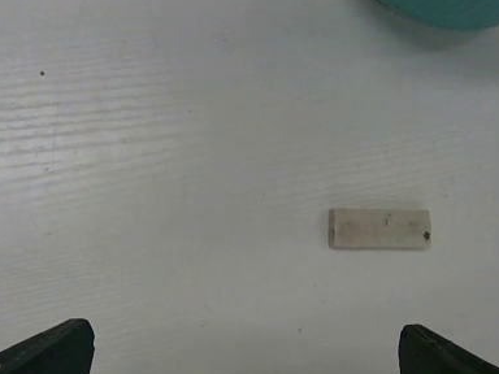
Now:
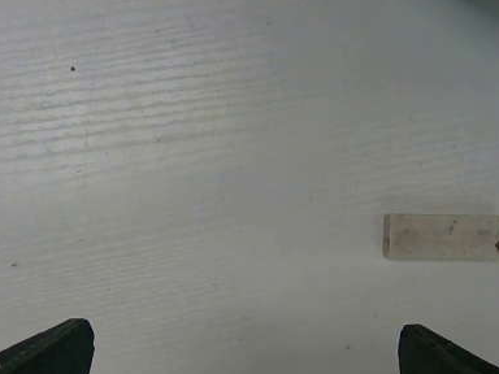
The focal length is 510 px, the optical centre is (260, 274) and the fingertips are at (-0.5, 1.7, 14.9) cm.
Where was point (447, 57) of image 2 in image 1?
[376, 76]
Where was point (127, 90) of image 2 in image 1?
[95, 94]
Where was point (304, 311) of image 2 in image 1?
[260, 297]
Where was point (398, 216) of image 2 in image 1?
[341, 210]
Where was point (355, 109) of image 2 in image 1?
[301, 117]
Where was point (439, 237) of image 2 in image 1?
[376, 228]
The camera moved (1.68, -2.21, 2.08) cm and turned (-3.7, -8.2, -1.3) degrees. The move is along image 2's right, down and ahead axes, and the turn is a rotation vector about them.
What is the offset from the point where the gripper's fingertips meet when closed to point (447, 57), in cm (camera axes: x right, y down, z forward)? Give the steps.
In image 1: (376, 76)
Lens distortion: small
With the camera's turn undone = (376, 76) rotated by (3.7, 8.2, 1.3) degrees = (466, 31)
Disparity in y = 31 - 57 = -26 px
Pixels from centre = 31 - 274 = -243 px
Depth = (focal length · move down - pixels from centre · move ahead) / disparity = (510 · (-2.21) - (-243) · 2.08) / (-26) = (-1127.1 - (-505.44)) / (-26) = -621.66 / (-26) = 23.9 cm
Right of the camera = (x - centre x) · depth / focal length = (447 - 260) · 23.9 / 510 = 8.8 cm
Down from the camera = (y - centre y) · depth / focal length = (57 - 274) · 23.9 / 510 = -10.2 cm
Offset = (right, down, depth) - fingertips = (8.8, -10.2, 23.9) - (-0.5, 1.7, 14.9) = (9.3, -11.9, 9.0) cm
Between the fingers? no
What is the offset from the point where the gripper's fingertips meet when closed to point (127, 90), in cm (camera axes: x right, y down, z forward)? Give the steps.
In image 1: (95, 94)
Lens distortion: small
With the camera's turn undone = (95, 94) rotated by (3.7, 8.2, 1.3) degrees = (174, 60)
Disparity in x = 174 - 127 = 47 px
Pixels from centre = 174 - 260 = -86 px
Depth = (focal length · move right - pixels from centre · move ahead) / disparity = (510 · 1.68 - (-86) · 2.08) / 47 = (856.8 - (-178.88)) / 47 = 1035.68 / 47 = 22.0 cm
Right of the camera = (x - centre x) · depth / focal length = (127 - 260) · 22.0 / 510 = -5.7 cm
Down from the camera = (y - centre y) · depth / focal length = (90 - 274) · 22.0 / 510 = -7.9 cm
Offset = (right, down, depth) - fingertips = (-5.7, -7.9, 22.0) - (-0.5, 1.7, 14.9) = (-5.2, -9.6, 7.1) cm
Between the fingers? no
